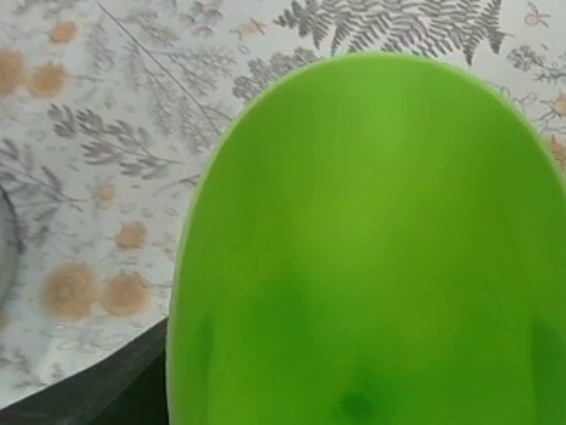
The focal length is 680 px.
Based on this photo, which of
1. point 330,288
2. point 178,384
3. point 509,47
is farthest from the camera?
point 509,47

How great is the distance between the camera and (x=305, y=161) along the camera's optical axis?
13.4 centimetres

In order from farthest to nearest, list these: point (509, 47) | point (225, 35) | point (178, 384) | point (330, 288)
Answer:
1. point (225, 35)
2. point (509, 47)
3. point (330, 288)
4. point (178, 384)

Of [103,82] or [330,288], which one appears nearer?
[330,288]

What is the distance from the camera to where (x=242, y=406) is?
0.428 ft

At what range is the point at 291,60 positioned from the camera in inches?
18.70

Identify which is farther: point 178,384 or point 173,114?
point 173,114

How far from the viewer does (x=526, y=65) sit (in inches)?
16.82

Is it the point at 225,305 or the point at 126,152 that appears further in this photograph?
the point at 126,152

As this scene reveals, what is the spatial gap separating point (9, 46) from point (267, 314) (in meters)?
0.475

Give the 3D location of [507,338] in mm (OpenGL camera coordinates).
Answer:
(44, -25, -130)

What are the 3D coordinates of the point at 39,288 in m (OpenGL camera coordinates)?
(-0.161, -0.051, -0.479)

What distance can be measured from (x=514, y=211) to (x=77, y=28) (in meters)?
0.472

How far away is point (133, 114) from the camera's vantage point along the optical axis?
0.498 metres

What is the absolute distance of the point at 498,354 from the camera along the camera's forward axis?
0.431 feet

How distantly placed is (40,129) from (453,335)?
0.437 metres

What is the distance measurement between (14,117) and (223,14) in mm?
169

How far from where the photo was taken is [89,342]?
45.7 cm

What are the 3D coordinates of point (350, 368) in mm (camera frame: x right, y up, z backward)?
(15, -35, -151)

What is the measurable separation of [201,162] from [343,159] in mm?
343

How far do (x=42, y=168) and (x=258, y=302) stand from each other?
15.93 inches

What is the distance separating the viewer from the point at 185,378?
11.2 cm

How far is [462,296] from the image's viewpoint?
0.140m
